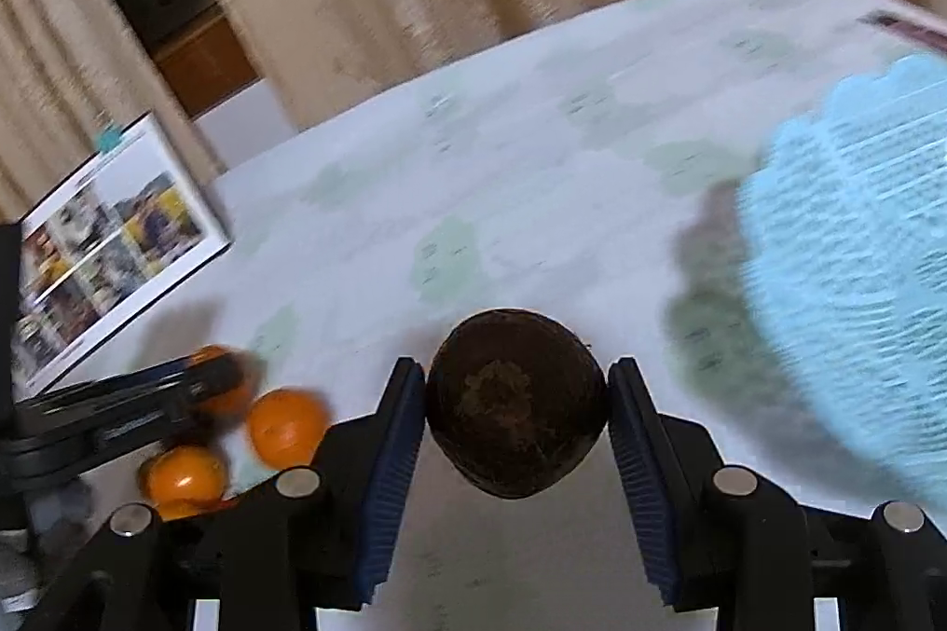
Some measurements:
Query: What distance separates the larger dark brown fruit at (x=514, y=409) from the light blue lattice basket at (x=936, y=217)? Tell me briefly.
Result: approx 0.205 meters
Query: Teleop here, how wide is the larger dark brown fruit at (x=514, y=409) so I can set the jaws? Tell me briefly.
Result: About 0.041 meters.
